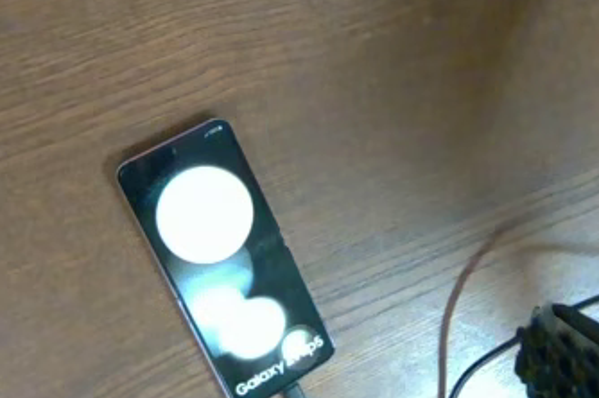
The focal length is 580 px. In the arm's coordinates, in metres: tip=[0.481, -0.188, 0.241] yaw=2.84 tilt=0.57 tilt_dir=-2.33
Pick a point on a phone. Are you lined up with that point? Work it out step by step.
Phone: pixel (187, 183)
Where the gripper would land: (148, 206)
Error right in the picture ~ 0.021 m
Error up in the picture ~ 0.013 m
Picture right, in the arm's axes = (cos(yaw), sin(yaw)) = (cos(2.84), sin(2.84)) = (-0.955, 0.297)
Picture up, in the arm's axes = (-sin(yaw), cos(yaw)) = (-0.297, -0.955)
Move = error right * picture right + error up * picture up = 0.021 * (-0.955, 0.297) + 0.013 * (-0.297, -0.955) = (-0.024, -0.006) m
Goal = tip + move = (0.481, -0.188) + (-0.024, -0.006) = (0.457, -0.194) m
Length of the move = sqrt((-0.024)**2 + (-0.006)**2) = 0.025 m
Lined up (within 0.02 m)? 0.025 >= 0.02, so no
